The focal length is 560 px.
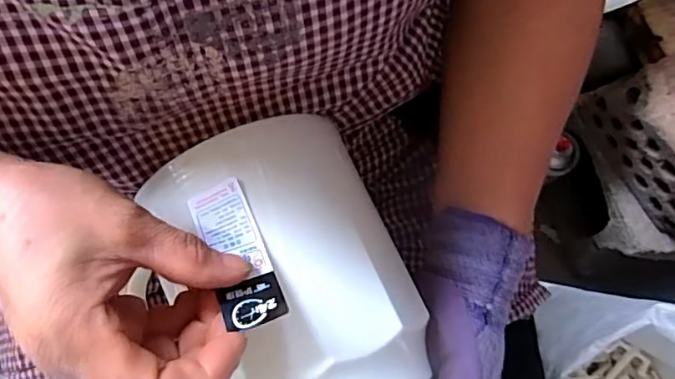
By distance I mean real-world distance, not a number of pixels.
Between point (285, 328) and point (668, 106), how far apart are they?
0.50 m

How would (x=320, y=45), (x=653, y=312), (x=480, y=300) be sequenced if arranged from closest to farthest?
(x=320, y=45) < (x=480, y=300) < (x=653, y=312)

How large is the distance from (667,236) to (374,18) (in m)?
0.54

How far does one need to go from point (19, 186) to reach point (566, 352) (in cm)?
40.0

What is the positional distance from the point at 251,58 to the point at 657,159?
0.51m

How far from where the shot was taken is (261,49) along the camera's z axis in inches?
9.15

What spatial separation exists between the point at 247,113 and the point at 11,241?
0.13 metres

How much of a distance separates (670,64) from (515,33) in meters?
0.38

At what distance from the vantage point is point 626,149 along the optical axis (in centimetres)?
63.3

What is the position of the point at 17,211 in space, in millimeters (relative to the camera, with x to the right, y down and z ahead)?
(-120, 8, 200)

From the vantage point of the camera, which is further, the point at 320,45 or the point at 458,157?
the point at 458,157

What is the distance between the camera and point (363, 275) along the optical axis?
273mm

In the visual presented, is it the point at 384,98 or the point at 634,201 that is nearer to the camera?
the point at 384,98

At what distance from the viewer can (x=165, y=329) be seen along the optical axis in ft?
0.80

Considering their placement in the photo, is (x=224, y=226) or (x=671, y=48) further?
(x=671, y=48)

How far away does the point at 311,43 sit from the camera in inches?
9.40

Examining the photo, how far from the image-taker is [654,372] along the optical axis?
1.817 ft

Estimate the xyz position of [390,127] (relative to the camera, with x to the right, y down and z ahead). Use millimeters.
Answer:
(37, -44, 399)

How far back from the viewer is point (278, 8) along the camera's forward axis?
21.8cm

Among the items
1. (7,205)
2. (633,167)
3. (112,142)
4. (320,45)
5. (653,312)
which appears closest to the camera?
(7,205)

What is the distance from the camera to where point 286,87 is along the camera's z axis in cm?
28.3

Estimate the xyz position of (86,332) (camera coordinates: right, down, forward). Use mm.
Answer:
(-87, 49, 185)

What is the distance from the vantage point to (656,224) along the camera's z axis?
2.110ft
